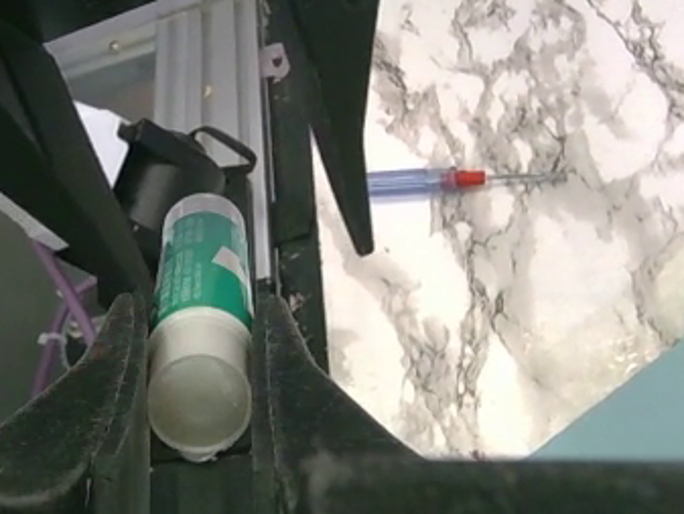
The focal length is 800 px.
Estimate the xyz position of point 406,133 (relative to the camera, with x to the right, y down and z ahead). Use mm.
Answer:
(42, -83, 538)

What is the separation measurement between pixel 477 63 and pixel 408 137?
0.234 feet

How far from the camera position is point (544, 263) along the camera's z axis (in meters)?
0.467

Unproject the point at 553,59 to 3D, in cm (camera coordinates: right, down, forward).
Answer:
(13.7, -13.0, 53.4)

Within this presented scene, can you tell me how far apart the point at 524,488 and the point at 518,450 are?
40.5cm

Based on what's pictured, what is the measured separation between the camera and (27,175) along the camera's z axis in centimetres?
15.1

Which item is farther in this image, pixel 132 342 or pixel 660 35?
pixel 660 35

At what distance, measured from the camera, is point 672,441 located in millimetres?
403

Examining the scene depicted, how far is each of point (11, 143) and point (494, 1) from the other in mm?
490

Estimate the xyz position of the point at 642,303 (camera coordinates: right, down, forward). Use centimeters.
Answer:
(15.6, 2.4, 44.1)

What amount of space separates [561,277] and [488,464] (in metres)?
0.440

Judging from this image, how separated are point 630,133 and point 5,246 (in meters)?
0.442

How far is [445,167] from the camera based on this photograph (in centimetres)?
51.6

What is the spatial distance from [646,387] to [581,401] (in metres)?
0.032

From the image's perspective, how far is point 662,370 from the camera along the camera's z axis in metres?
0.421

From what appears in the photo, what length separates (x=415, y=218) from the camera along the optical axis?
1.653 feet

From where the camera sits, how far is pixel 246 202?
535 millimetres

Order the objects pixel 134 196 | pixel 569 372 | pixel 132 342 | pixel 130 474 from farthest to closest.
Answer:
pixel 569 372 > pixel 134 196 > pixel 132 342 > pixel 130 474

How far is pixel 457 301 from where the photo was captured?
18.48 inches

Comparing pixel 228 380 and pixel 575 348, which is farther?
pixel 575 348

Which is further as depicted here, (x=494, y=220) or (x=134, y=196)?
(x=494, y=220)

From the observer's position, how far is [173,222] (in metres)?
0.173

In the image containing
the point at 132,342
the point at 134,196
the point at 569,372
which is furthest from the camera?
the point at 569,372
